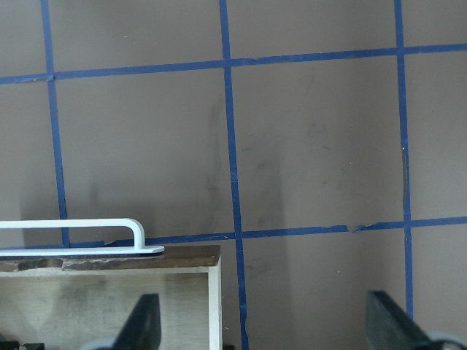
**Question:** Sideways adjustment for the handle?
**Answer:** left: 11 centimeters

**Question:** How far into the scene is the handle, counting from the camera?
**Answer:** about 33 centimeters

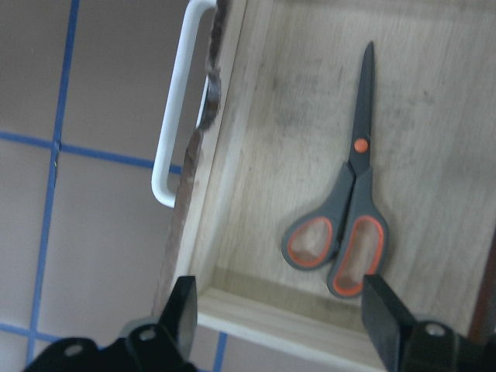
**Question:** Sideways adjustment for the handle at x=364, y=246?
**Answer:** right: 7 centimeters

**Question:** How far into the scene is the scissors, counting from the camera?
**Answer:** about 27 centimeters

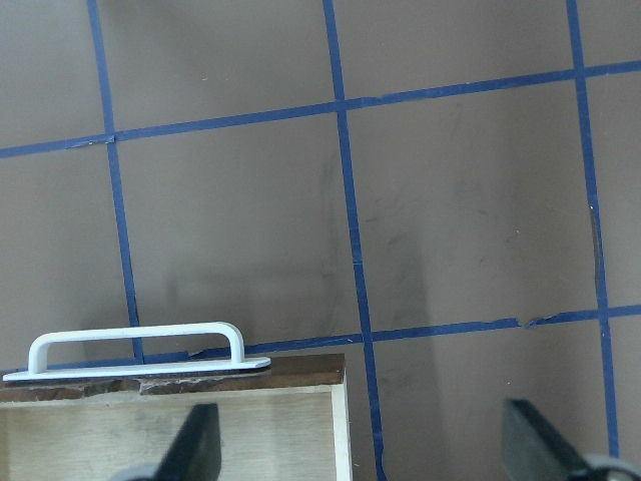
**Question:** Sideways adjustment for the handle at x=38, y=350?
**Answer:** left: 23 centimeters

**Question:** How far into the scene is the handle at x=38, y=350, counting from the camera?
**Answer:** about 35 centimeters

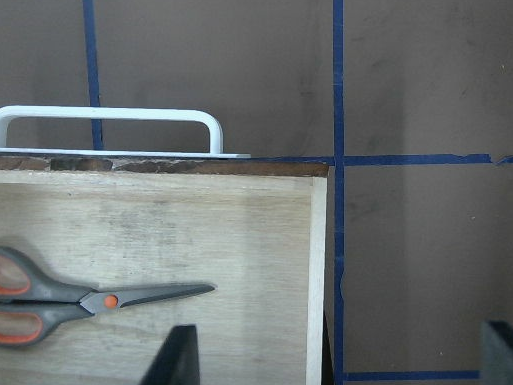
**Question:** Sideways adjustment for the scissors?
**Answer:** left: 22 centimeters

**Question:** How far into the scene is the handle at x=9, y=276, counting from the camera?
**Answer:** about 36 centimeters

